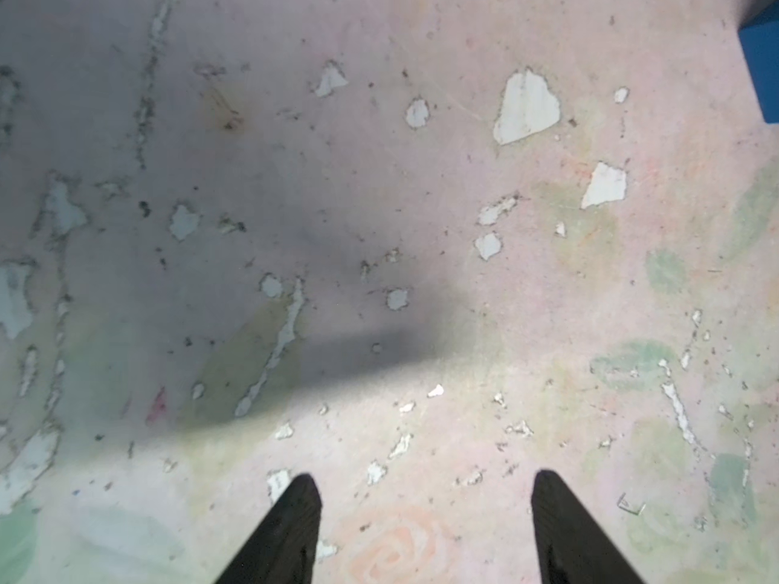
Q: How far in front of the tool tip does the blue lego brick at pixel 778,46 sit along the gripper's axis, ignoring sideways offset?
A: about 6.6 cm
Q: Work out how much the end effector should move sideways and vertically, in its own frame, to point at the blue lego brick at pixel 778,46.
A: right by 10.1 cm, up by 8.3 cm
